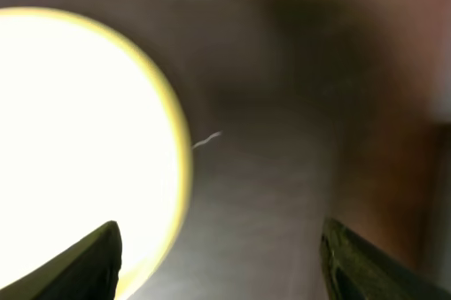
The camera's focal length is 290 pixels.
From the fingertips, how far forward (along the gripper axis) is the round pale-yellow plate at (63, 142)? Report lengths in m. 0.096 m
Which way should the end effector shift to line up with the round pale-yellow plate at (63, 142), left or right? left
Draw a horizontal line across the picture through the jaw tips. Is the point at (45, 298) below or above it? below
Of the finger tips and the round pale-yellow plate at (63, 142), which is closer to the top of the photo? the round pale-yellow plate at (63, 142)
